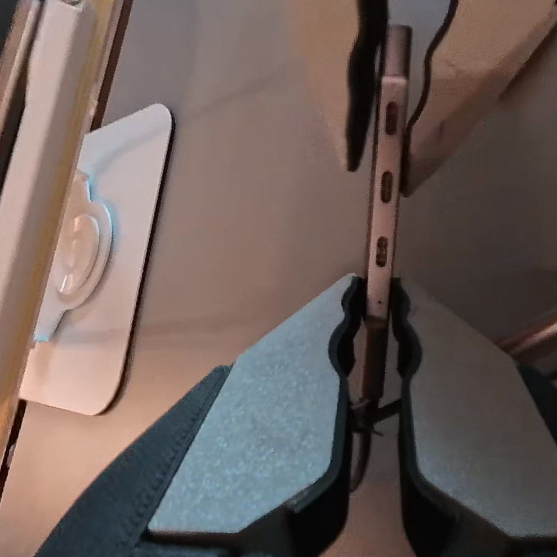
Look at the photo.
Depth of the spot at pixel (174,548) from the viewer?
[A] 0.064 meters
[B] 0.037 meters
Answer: A
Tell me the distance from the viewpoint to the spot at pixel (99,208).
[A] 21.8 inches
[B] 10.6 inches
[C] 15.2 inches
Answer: C
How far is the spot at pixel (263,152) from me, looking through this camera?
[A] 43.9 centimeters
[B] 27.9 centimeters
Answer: B
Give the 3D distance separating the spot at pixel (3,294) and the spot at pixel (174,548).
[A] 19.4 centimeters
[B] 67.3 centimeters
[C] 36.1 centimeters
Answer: A
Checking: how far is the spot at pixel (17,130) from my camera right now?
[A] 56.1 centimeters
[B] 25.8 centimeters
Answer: B
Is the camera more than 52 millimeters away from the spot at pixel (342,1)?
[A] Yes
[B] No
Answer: A
